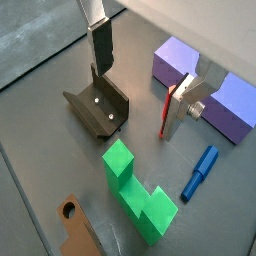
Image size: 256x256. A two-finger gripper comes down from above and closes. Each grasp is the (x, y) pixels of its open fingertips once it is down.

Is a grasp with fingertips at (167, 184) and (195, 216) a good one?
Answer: No

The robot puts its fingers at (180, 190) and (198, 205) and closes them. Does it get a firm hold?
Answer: No

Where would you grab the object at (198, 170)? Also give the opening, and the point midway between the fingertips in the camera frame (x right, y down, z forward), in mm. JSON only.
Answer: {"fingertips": [[188, 164], [209, 185]], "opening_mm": 44, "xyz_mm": [139, 66, 293]}

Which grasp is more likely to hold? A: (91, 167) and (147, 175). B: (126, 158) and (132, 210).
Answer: A

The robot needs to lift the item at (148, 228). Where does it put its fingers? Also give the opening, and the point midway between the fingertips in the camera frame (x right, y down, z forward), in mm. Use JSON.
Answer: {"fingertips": [[123, 230], [149, 181]], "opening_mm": 60, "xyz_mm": [16, 77, 209]}

